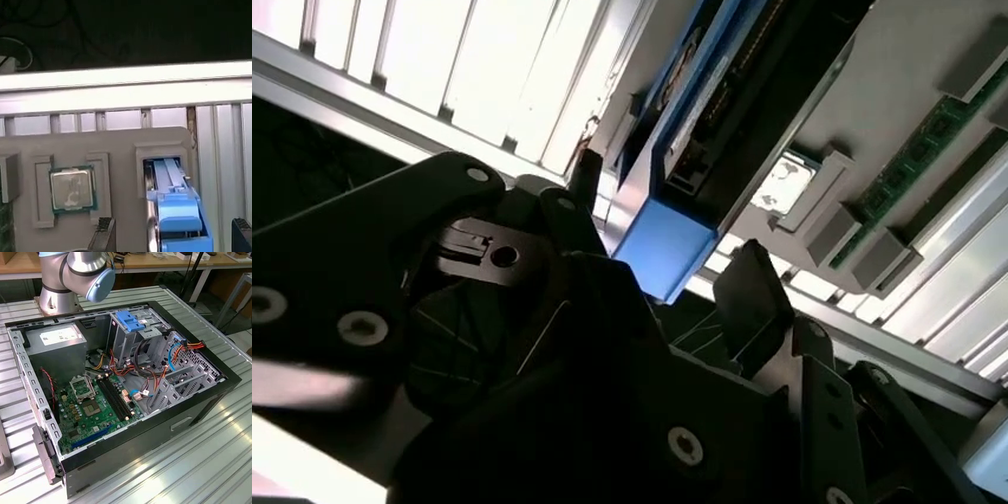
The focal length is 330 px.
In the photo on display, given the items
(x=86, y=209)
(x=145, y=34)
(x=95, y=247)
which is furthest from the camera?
(x=145, y=34)

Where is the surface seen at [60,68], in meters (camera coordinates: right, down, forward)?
(-0.222, -0.197, 1.124)

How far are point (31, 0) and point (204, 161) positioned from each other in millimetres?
1021

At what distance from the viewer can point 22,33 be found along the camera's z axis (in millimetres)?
1125

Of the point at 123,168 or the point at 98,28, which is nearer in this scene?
the point at 123,168

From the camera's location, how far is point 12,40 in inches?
44.46

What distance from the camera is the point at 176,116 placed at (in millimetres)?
286

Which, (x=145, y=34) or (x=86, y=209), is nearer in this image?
(x=86, y=209)

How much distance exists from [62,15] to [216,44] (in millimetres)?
534

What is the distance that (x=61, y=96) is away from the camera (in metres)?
0.292

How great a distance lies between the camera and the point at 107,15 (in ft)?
3.597

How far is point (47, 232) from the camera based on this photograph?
0.956ft

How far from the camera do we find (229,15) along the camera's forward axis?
1070 millimetres

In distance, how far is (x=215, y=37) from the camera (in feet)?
3.544

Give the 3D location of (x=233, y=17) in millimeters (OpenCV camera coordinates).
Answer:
(366, -370, 1070)

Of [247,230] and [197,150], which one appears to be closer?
[247,230]

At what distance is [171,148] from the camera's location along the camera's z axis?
0.864 feet

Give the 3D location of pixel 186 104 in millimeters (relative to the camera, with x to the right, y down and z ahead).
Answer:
(53, -19, 286)

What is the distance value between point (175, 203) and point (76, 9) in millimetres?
1074

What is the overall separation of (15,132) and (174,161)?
0.143 m

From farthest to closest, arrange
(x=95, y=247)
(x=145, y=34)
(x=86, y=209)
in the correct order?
(x=145, y=34), (x=86, y=209), (x=95, y=247)

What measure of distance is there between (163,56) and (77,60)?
293 mm

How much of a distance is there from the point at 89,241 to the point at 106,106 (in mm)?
116
